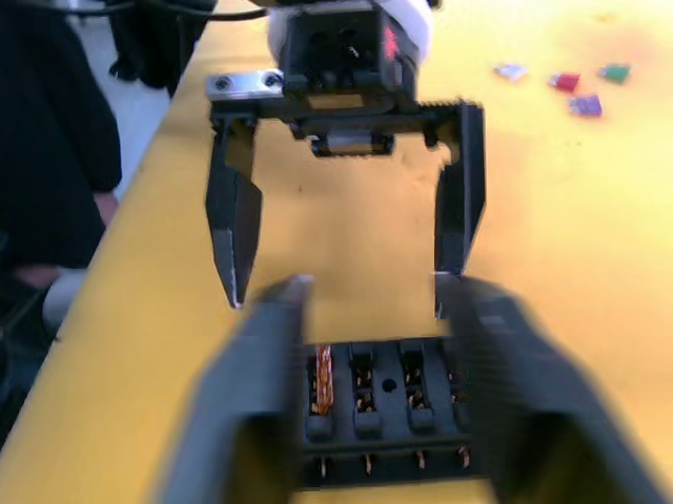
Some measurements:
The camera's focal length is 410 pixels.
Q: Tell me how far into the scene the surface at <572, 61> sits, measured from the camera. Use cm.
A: approx. 31.5 centimeters
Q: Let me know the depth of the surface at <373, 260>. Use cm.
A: approx. 20.4 centimeters
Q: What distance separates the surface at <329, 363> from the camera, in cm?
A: approx. 14.2 centimeters
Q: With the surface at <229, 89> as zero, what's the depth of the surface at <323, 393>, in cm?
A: approx. -2.1 centimeters
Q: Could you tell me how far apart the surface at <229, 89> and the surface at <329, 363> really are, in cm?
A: approx. 10.7 centimeters
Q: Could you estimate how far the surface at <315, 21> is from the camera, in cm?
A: approx. 13.6 centimeters
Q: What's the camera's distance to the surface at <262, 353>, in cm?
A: approx. 6.7 centimeters
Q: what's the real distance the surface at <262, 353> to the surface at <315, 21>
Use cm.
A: approx. 11.6 centimeters
